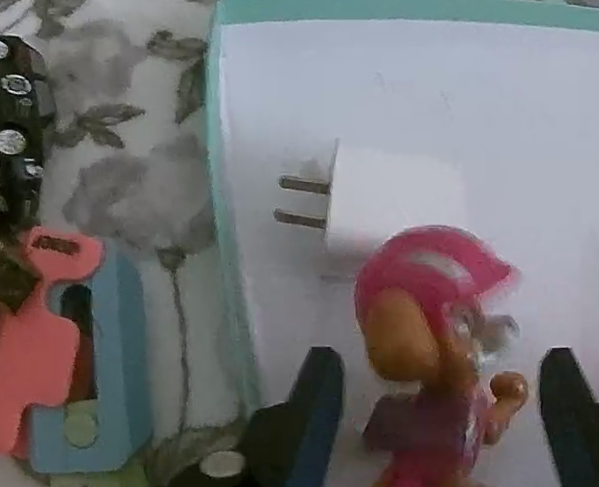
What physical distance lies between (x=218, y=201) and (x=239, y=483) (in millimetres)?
95

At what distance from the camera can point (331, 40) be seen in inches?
8.36

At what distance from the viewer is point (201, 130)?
20.1cm

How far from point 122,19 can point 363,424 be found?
0.631 feet

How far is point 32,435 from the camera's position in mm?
137

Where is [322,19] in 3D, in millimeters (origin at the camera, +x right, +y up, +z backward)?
(6, 89, -205)

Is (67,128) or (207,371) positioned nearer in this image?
(207,371)

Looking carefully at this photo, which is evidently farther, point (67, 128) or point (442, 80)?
point (442, 80)

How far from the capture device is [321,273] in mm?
180

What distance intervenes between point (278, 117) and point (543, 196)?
109mm

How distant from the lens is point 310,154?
0.647 feet

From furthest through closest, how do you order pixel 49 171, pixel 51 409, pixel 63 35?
1. pixel 63 35
2. pixel 49 171
3. pixel 51 409

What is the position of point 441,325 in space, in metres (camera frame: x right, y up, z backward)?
(0.027, -0.016, -0.103)

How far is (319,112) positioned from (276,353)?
0.093 m

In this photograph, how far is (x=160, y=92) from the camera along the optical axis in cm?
20.7

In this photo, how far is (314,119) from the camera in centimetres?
20.3

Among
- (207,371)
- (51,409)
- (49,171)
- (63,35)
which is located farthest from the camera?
(63,35)

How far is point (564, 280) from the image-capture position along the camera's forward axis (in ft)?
0.613

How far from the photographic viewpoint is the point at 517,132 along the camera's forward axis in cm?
21.2

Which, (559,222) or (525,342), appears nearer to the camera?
(525,342)

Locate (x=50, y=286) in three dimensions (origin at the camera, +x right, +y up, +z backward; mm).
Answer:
(-77, -13, -153)

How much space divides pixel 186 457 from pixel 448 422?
8.6 centimetres

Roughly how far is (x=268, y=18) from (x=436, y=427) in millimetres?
161
